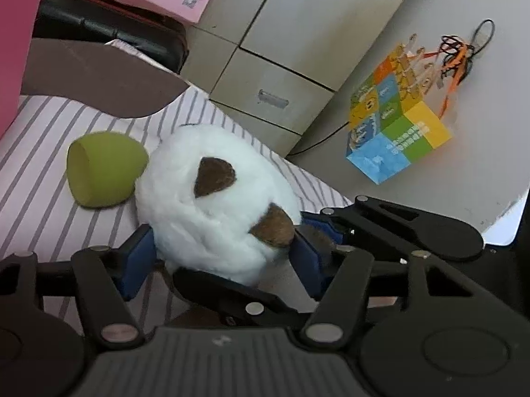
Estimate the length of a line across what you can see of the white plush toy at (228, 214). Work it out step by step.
Physical size ≈ 7.1 cm
Opposite edges: (144, 170), (287, 245)
Size in pixels = √((287 − 144)² + (245 − 170)²) = 161 px
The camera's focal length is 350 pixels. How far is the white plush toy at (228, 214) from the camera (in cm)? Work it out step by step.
Depth = focal length × physical size / size in pixels = 350 × 7.1 / 161 = 15.4 cm
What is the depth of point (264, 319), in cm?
12.1
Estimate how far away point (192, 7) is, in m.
0.668
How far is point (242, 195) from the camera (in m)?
0.143
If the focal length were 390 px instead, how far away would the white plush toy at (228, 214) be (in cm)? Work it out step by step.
Depth = focal length × physical size / size in pixels = 390 × 7.1 / 161 = 17.2 cm
